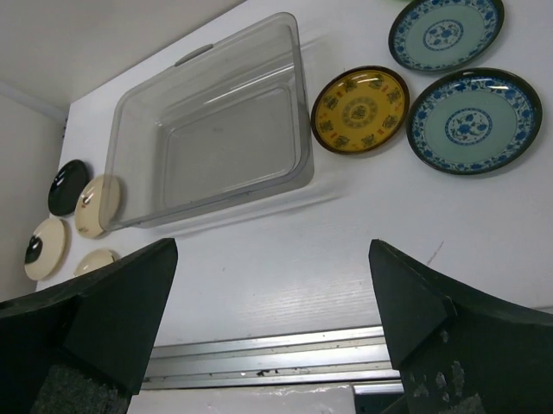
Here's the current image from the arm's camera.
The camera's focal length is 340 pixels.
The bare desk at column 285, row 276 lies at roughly 50.1 centimetres from the camera.
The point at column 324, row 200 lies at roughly 50.8 centimetres from the camera.
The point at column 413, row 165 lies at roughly 46.1 centimetres from the camera.
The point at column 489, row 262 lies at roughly 38.6 centimetres from the camera.
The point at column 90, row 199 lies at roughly 79.1 centimetres from the camera.
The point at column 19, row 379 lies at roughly 6.4 centimetres from the camera.
